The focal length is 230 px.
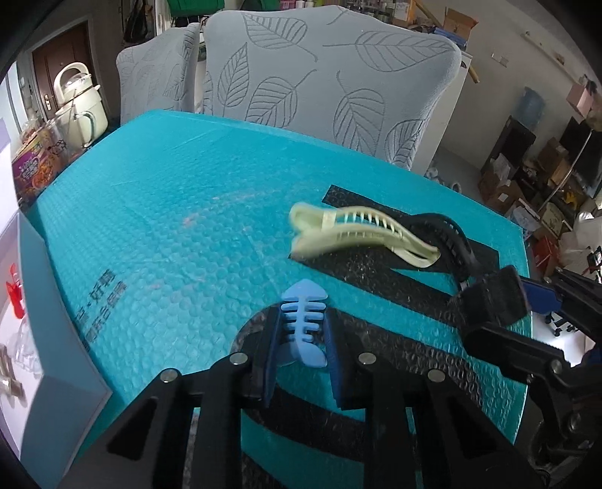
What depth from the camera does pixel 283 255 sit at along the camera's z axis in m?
0.155

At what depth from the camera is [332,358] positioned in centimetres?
8.4

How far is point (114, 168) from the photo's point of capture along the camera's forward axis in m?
0.201

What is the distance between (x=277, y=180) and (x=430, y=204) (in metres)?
0.143

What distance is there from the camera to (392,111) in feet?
0.894

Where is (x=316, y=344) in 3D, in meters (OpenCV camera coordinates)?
(0.009, 0.047, 0.115)

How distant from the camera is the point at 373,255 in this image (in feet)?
0.522

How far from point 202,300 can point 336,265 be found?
89mm

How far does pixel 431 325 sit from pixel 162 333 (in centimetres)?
17.2

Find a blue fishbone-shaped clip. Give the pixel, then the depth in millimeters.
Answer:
[303, 323], 118 millimeters

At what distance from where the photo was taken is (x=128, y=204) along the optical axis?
0.173 meters

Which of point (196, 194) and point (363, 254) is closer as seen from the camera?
point (363, 254)

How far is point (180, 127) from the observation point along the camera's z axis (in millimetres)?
243

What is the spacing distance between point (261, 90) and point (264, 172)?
234mm

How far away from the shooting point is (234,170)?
200 millimetres

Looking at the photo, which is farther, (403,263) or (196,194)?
(196,194)

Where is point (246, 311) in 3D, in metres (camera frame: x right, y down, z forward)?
(-0.031, 0.034, 0.131)

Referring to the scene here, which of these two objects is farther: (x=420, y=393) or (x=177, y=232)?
(x=177, y=232)

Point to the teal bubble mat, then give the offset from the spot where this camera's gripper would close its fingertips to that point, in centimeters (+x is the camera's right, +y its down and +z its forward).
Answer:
[157,225], offset (-11.5, -5.8, 3.1)
